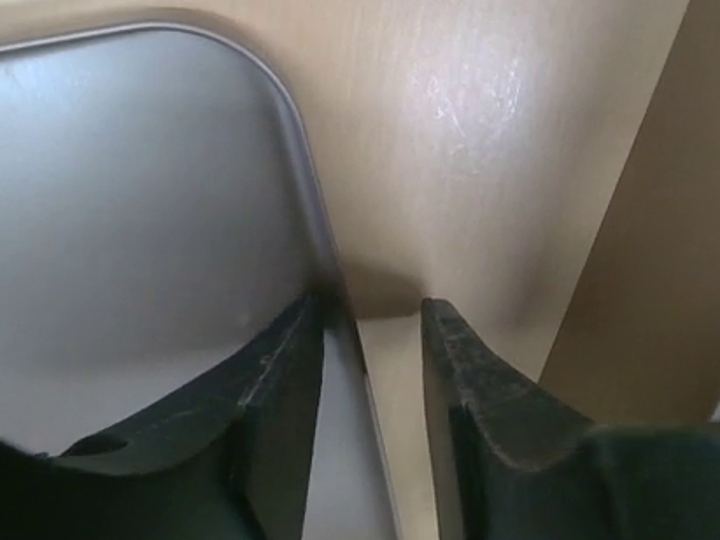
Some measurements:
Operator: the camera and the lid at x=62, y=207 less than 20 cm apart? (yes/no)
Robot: Yes
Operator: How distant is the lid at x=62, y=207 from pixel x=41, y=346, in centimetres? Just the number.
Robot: 3.4
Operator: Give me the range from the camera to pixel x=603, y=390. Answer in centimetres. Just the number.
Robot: 14.0
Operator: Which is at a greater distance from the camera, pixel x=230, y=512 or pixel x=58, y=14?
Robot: pixel x=58, y=14
